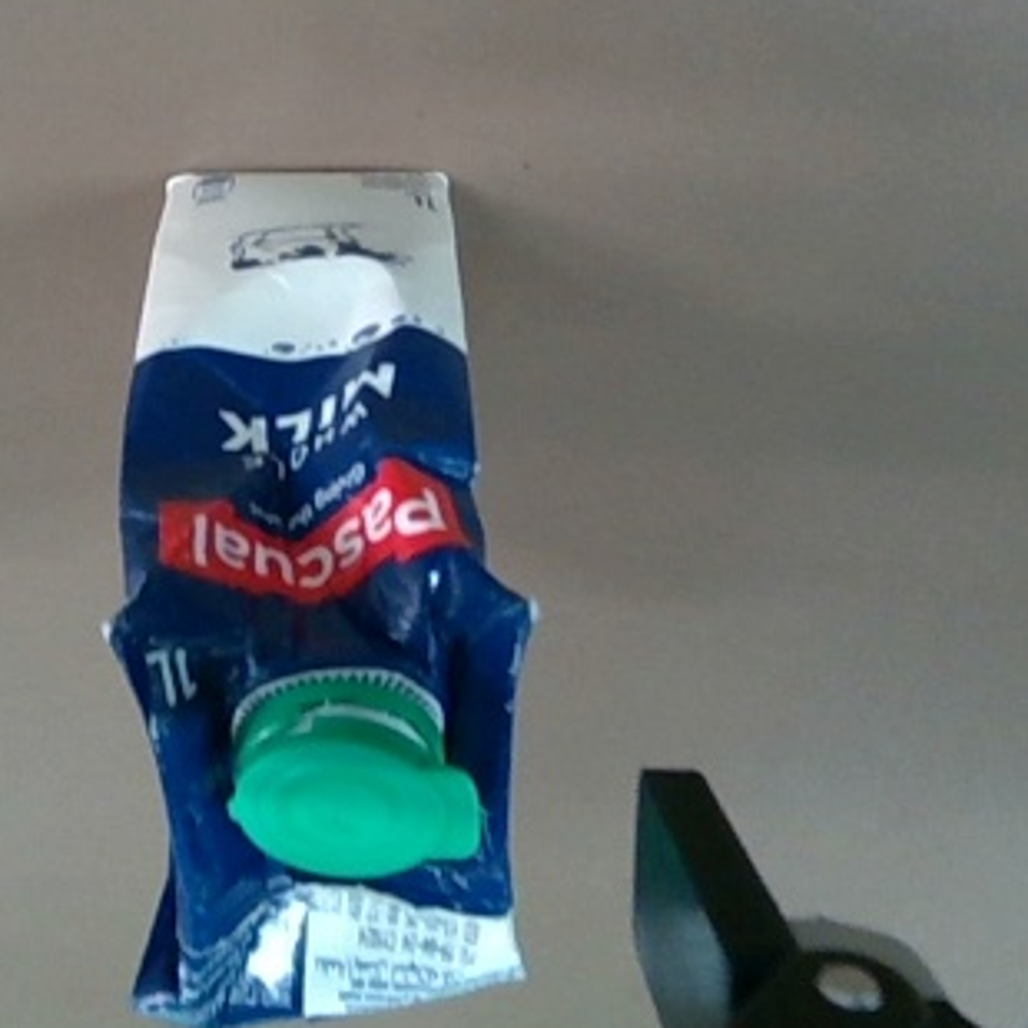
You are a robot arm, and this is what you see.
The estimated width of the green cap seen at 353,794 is 3.1 cm.
